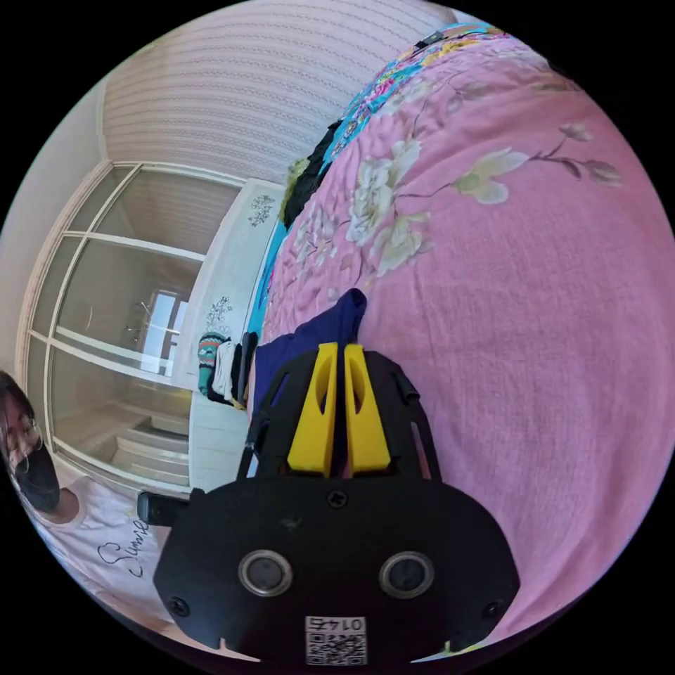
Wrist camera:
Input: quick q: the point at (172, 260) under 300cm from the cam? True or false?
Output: true
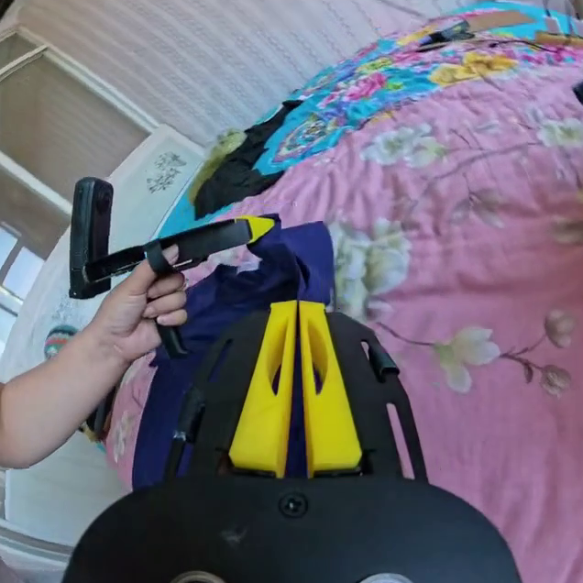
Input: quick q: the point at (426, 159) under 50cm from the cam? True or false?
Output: true
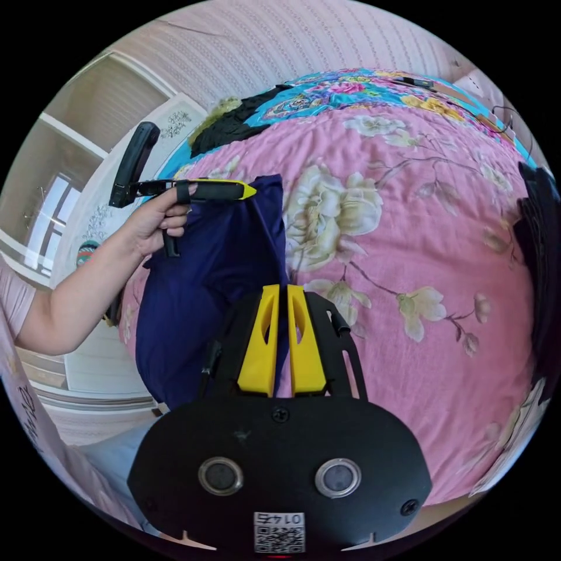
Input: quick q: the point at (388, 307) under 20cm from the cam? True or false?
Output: true
